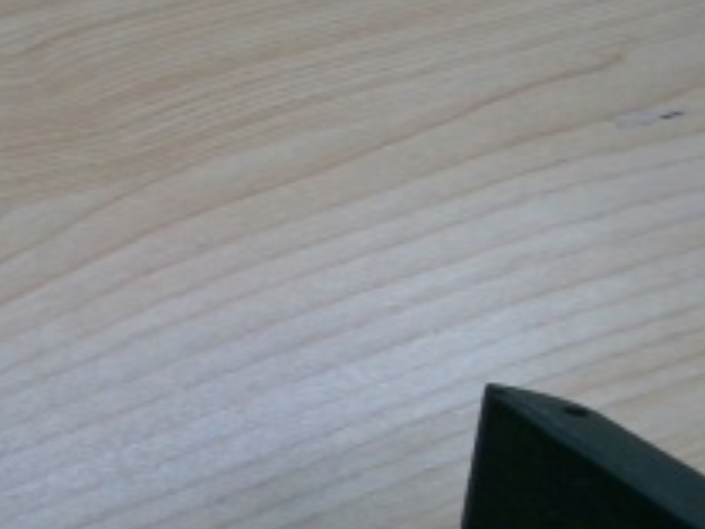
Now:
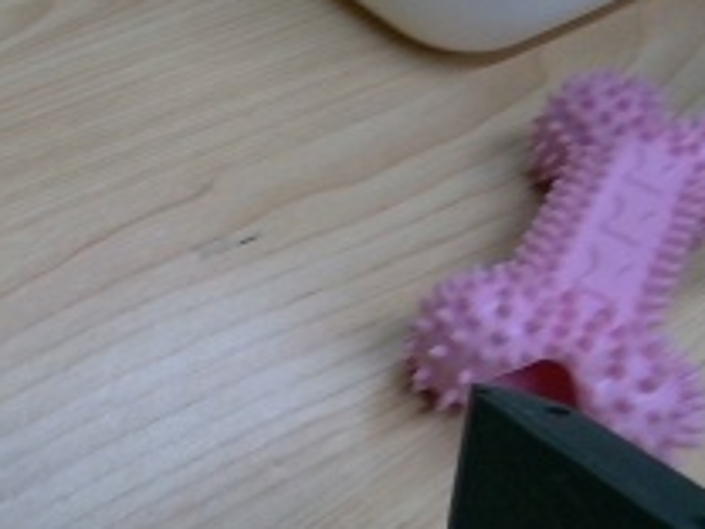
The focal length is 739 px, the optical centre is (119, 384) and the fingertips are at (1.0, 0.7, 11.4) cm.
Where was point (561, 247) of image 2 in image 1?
out of view
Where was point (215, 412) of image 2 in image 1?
[650, 281]
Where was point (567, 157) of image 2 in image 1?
out of view
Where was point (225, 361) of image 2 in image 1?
[659, 232]
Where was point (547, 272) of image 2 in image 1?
out of view
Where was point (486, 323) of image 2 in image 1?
out of view
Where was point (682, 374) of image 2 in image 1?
out of view
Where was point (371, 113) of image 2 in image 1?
out of view
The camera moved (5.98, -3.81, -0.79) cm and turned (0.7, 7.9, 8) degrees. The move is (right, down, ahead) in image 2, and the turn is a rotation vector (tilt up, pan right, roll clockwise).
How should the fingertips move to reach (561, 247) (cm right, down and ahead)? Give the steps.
In image 1: out of view, so can't triangulate
Estimated depth: about 16.1 cm
Right of the camera = (x - centre x) * depth / focal length = (561 - 119) * 16.1 / 739 = 9.6 cm
Down from the camera = (y - centre y) * depth / focal length = (247 - 384) * 16.1 / 739 = -3.0 cm
From the fingertips = (right, down, depth) - fingertips = (9.6, -3.0, 16.1) - (1.0, 0.7, 11.4) = (8.6, -3.7, 4.7) cm
Would the fingertips close on that exact spot? no
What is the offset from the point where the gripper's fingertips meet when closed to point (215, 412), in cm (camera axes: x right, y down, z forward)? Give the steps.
In image 1: (650, 281)
Lens distortion: small
Corrected for the turn = (650, 281) rotated by (-0.7, -7.9, -8) degrees = (491, 238)
Shift in x = 491 - 215 = 276 px
Pixels from centre = 491 - 119 = 372 px
Depth = (focal length * move right - pixels from centre * move ahead) / shift = (739 * 5.98 - 372 * (-0.79)) / 276 = (4419.22 - (-293.88)) / 276 = 4713.1 / 276 = 17.1 cm
Right of the camera = (x - centre x) * depth / focal length = (215 - 119) * 17.1 / 739 = 2.2 cm
Down from the camera = (y - centre y) * depth / focal length = (412 - 384) * 17.1 / 739 = 0.6 cm
From the fingertips = (right, down, depth) - fingertips = (2.2, 0.6, 17.1) - (1.0, 0.7, 11.4) = (1.2, -0.1, 5.7) cm
Would the fingertips close on that exact spot? no
